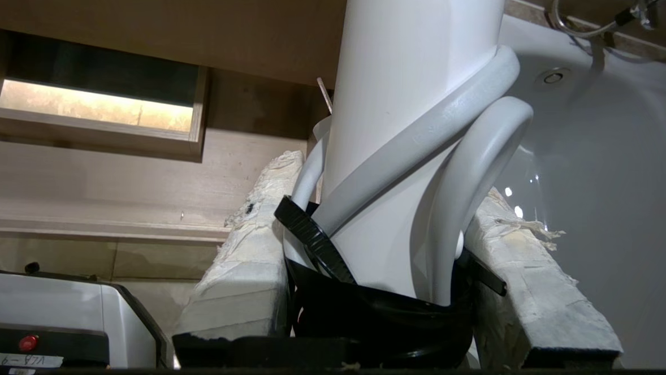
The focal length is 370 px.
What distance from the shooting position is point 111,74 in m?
0.781

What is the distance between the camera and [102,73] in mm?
776

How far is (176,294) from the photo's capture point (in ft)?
3.107

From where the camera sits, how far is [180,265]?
95.7 centimetres

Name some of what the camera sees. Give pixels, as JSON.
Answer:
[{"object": "hair dryer", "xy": [410, 93]}]

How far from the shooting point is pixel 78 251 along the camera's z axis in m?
0.897

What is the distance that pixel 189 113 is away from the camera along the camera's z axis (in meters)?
0.822
